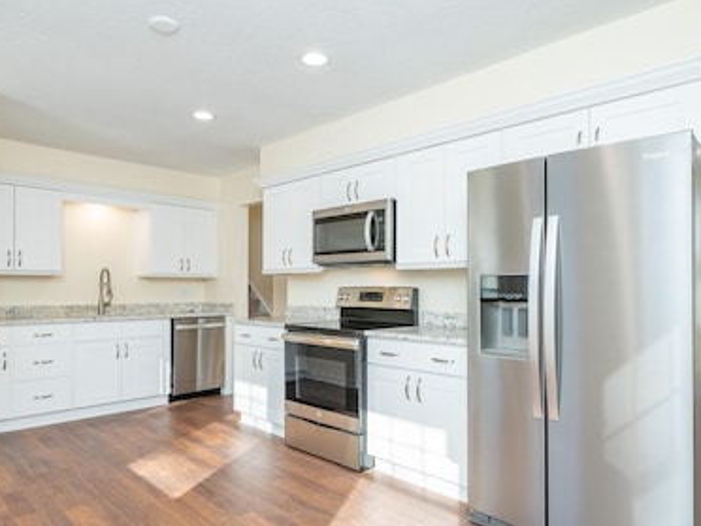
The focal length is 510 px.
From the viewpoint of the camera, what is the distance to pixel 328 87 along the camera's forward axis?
3615 mm

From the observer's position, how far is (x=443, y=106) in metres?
3.60

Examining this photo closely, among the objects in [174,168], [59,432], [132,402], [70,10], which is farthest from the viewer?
[174,168]

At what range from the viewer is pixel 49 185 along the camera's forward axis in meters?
4.73

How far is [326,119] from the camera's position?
14.0 ft

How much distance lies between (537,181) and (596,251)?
417 mm

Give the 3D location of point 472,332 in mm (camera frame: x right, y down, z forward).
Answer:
(617, 368, 2636)

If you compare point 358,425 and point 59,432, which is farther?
point 59,432

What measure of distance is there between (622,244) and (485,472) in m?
1.27

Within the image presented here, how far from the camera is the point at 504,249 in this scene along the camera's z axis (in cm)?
254

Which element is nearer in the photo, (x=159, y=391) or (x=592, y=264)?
(x=592, y=264)

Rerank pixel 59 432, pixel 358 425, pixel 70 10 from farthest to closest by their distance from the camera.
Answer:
pixel 59 432 > pixel 358 425 > pixel 70 10

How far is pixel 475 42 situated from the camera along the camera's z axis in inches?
118

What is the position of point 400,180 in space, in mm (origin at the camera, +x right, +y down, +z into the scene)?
(346, -582, 3722)

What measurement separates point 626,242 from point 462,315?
1.53m

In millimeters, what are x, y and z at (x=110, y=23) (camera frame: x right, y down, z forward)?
(-1268, -1246, 2680)

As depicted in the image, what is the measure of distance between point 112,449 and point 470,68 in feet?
12.1

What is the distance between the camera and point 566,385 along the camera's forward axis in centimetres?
228

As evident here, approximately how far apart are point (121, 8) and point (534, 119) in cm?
227

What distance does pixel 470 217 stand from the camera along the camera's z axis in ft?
8.89

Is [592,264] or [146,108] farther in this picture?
[146,108]

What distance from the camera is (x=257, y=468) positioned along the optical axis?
3334 mm

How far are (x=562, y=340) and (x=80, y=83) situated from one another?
3.38 metres
